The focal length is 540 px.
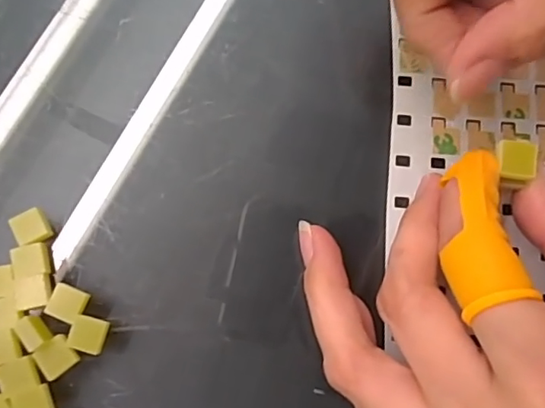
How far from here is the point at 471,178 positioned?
0.157 m

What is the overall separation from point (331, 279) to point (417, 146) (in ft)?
0.195

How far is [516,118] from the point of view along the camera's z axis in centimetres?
18.9

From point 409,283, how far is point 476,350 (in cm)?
2.4

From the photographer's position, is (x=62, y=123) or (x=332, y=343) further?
(x=62, y=123)

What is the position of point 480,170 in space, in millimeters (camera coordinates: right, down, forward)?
(61, -10, 159)

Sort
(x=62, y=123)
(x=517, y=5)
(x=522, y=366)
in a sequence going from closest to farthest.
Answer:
(x=522, y=366)
(x=517, y=5)
(x=62, y=123)

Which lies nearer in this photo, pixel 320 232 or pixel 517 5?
pixel 517 5

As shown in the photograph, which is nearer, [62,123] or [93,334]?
[93,334]

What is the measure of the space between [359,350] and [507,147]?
0.074 metres

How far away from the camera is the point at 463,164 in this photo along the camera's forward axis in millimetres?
164

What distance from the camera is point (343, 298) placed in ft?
0.515

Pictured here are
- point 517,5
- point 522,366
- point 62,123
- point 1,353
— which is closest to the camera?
point 522,366

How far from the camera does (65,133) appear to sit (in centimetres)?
95.2

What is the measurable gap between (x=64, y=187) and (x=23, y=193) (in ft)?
0.221

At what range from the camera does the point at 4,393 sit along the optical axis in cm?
16.3

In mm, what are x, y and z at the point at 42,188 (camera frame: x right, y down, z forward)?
(-401, -28, 918)

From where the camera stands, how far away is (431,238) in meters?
0.157

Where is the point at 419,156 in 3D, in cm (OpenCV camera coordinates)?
(5.0, -1.6, 18.5)

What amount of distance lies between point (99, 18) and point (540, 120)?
0.792m

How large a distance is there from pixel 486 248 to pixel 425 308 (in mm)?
22

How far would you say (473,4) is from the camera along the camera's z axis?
0.171 m

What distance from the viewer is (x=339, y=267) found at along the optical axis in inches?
6.41
